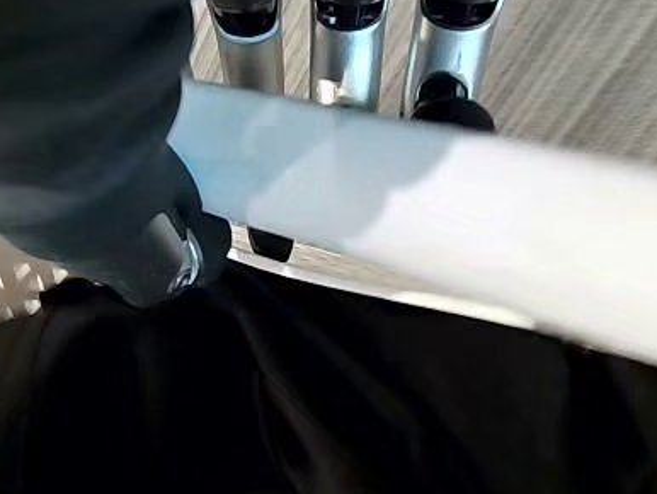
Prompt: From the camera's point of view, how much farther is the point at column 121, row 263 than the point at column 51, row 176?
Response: About 2.5 cm

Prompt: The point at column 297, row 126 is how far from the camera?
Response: About 9.7 cm

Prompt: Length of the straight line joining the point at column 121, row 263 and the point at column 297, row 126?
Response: About 3.9 cm

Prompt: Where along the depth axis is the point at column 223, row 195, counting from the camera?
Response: About 10.2 cm

